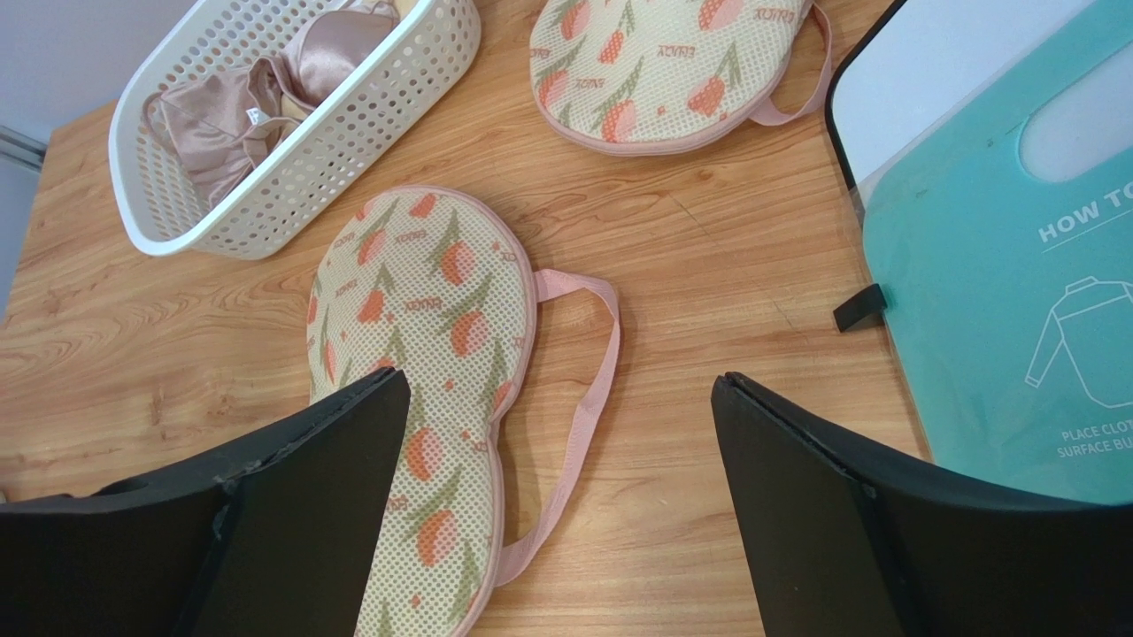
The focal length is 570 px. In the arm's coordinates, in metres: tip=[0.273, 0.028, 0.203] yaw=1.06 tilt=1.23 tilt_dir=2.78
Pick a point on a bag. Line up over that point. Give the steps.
Bag: pixel (427, 293)
Spot straight below the gripper: (698, 448)
Error right in the image ≈ -0.152 m
Error up in the image ≈ 0.097 m
Image right, in the arm's axes = (cos(yaw), sin(yaw)) = (cos(1.06), sin(1.06)) = (0.489, 0.872)
Image up, in the arm's axes = (-sin(yaw), cos(yaw)) = (-0.872, 0.489)
Move = error right * image right + error up * image up = -0.152 * (0.489, 0.872) + 0.097 * (-0.872, 0.489) = (-0.159, -0.085) m
Target = tip + move = (0.273, 0.028) + (-0.159, -0.085) = (0.114, -0.057) m
Length of the move = sqrt((-0.159)^2 + (-0.085)^2) = 0.180 m
Lined up before the move (within 0.02 m)? 0.180 >= 0.02, so no
